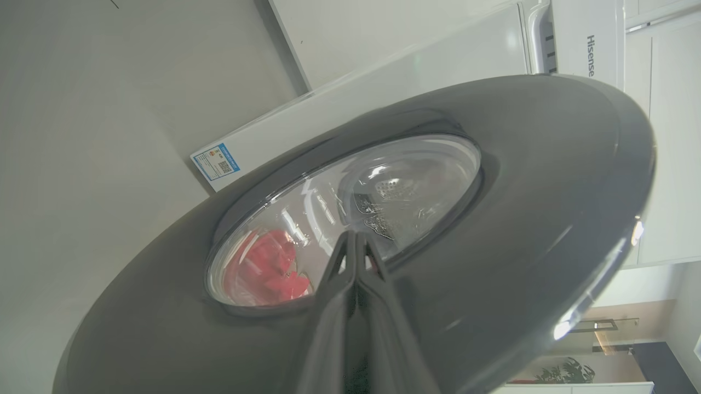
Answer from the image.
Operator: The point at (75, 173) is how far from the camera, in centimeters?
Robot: Around 42 cm.
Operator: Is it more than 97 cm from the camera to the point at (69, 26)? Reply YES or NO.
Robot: NO.
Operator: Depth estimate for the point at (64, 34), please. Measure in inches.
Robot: Around 17 in.
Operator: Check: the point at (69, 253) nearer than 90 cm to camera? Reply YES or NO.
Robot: YES.
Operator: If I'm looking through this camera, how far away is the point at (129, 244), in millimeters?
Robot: Around 482 mm.
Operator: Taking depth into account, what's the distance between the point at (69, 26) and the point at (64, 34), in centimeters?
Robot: Around 2 cm.
